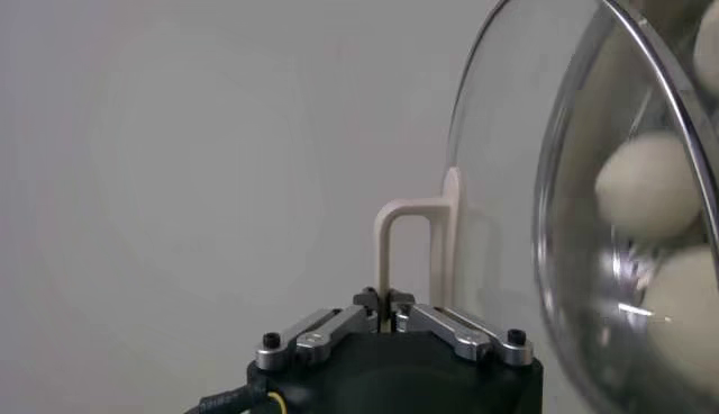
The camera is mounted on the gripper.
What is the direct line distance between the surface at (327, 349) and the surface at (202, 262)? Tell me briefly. Close to 46.7 centimetres.
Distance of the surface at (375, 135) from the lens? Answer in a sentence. I'd estimate 53.4 centimetres.
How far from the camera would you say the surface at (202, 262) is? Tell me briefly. Maybe 56.1 centimetres.
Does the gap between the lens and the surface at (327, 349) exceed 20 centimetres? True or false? false
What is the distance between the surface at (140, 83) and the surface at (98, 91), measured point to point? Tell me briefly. Around 6.9 centimetres.
